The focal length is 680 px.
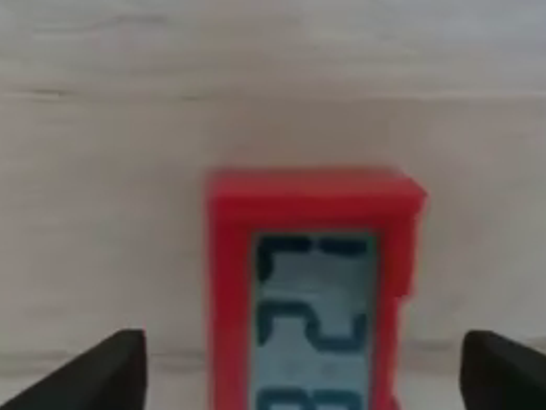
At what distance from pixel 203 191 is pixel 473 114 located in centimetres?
5.0

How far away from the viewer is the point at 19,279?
12.3cm

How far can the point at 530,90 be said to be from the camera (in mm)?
122

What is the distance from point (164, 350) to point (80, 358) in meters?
0.039

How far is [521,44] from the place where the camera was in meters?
0.119

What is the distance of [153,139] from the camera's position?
0.118m

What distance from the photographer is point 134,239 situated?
0.123 meters

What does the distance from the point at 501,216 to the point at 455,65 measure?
0.097 ft

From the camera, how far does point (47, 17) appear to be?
0.366 feet

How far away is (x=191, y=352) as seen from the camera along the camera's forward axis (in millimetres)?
130

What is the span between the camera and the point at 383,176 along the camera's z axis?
122 millimetres

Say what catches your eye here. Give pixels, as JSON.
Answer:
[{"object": "grey number window", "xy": [312, 339]}]

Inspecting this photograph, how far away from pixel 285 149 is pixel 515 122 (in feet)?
0.135

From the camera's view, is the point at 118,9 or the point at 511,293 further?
the point at 511,293

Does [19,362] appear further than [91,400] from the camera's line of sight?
Yes

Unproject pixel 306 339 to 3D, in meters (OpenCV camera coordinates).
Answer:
(0.005, 0.023, 0.113)

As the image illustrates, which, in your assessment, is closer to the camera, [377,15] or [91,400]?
[91,400]

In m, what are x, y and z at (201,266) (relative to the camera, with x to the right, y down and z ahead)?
(-0.013, 0.012, 0.125)
